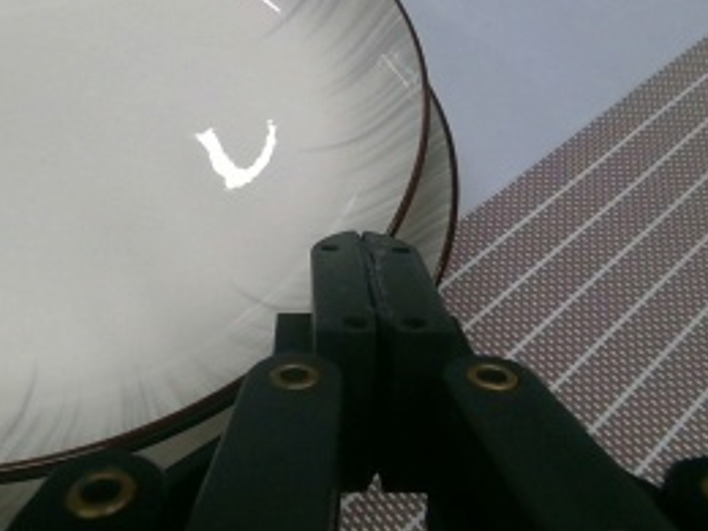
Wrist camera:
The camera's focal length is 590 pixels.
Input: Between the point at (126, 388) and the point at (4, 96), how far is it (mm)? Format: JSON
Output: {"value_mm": 115}
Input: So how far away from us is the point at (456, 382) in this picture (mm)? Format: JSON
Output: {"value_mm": 71}
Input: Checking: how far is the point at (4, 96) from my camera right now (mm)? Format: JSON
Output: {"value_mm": 184}
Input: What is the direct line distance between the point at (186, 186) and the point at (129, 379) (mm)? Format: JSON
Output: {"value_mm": 63}
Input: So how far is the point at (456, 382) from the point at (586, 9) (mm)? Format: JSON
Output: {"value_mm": 221}
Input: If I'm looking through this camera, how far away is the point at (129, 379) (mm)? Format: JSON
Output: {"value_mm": 135}
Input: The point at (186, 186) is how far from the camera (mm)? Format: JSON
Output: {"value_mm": 173}
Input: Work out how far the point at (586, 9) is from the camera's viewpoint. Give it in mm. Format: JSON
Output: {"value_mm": 242}
